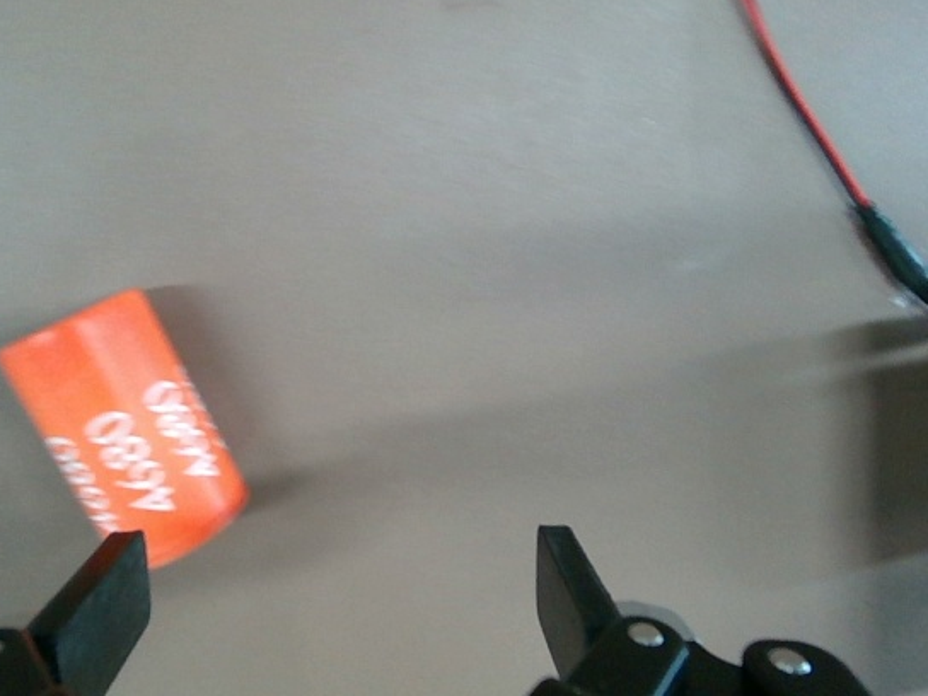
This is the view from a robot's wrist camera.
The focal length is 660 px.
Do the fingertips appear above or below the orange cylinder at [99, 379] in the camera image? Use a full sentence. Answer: The fingertips appear below the orange cylinder at [99, 379] in the camera image.
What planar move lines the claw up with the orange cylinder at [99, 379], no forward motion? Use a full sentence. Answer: Aiming the tool tip at the orange cylinder without moving forward requires 7.6 centimeters left and 3.3 centimeters up.
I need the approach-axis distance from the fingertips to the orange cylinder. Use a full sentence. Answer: The along-axis distance from the fingertips to the orange cylinder works out to 3.7 centimeters.
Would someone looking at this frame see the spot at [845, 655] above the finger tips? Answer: No.
